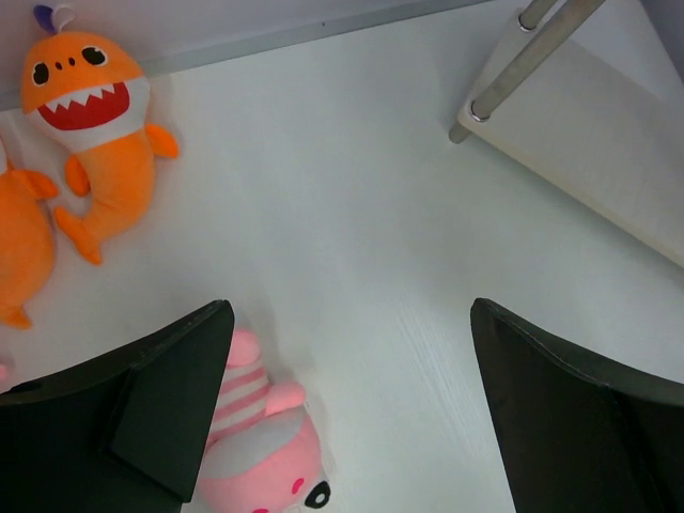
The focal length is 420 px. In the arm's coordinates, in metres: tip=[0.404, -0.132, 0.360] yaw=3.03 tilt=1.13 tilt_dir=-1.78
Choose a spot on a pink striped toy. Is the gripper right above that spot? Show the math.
Pink striped toy: at (262, 467)
Going straight down, the gripper lands at: (293, 347)
Offset right in the picture ≈ -0.029 m
Offset up in the picture ≈ -0.107 m
Picture right, in the arm's axes = (cos(yaw), sin(yaw)) = (cos(3.03), sin(3.03)) = (-0.994, 0.111)
Picture up, in the arm's axes = (-sin(yaw), cos(yaw)) = (-0.111, -0.994)
Move = offset right · picture right + offset up · picture up = -0.029 · (-0.994, 0.111) + (-0.107) · (-0.111, -0.994) = (0.041, 0.103) m
Target = tip + move = (0.404, -0.132) + (0.041, 0.103) = (0.445, -0.029) m
Length of the move = √(0.041² + 0.103²) = 0.111 m
Lined up (within 0.02 m)? 0.111 ≥ 0.02, so no
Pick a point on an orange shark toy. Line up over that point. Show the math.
Orange shark toy: at (83, 90)
Going straight down, the gripper lands at: (293, 347)
Offset right in the picture ≈ -0.211 m
Offset up in the picture ≈ 0.232 m
Picture right, in the arm's axes = (cos(yaw), sin(yaw)) = (cos(3.03), sin(3.03)) = (-0.994, 0.111)
Picture up, in the arm's axes = (-sin(yaw), cos(yaw)) = (-0.111, -0.994)
Move = offset right · picture right + offset up · picture up = -0.211 · (-0.994, 0.111) + 0.232 · (-0.111, -0.994) = (0.184, -0.254) m
Target = tip + move = (0.404, -0.132) + (0.184, -0.254) = (0.588, -0.386) m
Length of the move = √(0.184² + (-0.254)²) = 0.314 m
Lined up before the move (within 0.02 m)? 0.314 ≥ 0.02, so no
